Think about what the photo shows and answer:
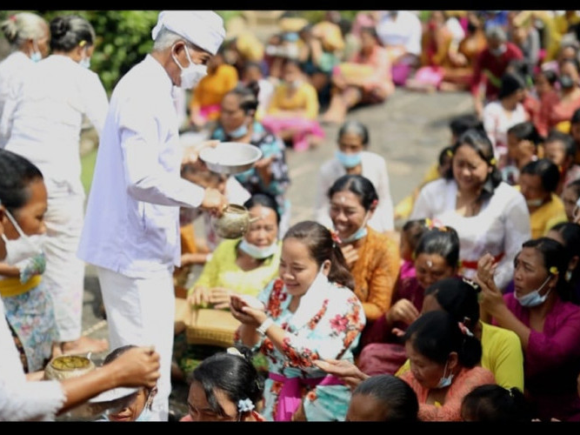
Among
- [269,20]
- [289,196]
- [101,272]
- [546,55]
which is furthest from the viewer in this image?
[269,20]

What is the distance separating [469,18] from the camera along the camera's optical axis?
546 inches

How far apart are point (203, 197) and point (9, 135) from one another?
1944 millimetres

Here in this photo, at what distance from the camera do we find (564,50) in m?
10.4

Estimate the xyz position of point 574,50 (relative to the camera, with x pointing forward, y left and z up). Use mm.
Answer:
(10563, -3209, 1889)

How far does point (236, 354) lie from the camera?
3923 mm

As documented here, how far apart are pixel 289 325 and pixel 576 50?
767 centimetres

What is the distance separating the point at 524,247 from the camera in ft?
15.9

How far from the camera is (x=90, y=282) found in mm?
6903

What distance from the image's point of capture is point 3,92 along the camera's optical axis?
5.72 metres

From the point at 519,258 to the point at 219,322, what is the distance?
65.5 inches

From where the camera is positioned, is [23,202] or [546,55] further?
[546,55]

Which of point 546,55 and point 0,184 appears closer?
point 0,184

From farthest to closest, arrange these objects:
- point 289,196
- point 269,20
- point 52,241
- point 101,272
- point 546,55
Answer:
point 269,20 > point 546,55 > point 289,196 > point 52,241 > point 101,272

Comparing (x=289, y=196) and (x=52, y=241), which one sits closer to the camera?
(x=52, y=241)

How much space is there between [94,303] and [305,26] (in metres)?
7.22

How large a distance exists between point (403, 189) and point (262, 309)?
18.2 ft

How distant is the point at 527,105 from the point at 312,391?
19.1 ft

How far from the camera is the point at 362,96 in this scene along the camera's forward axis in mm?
12716

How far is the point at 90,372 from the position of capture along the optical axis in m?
2.95

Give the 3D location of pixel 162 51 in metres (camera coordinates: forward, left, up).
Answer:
(4.18, 0.57, 0.74)

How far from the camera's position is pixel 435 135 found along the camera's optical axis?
37.9 ft

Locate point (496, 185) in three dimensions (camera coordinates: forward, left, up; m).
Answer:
(5.74, -1.27, 0.19)
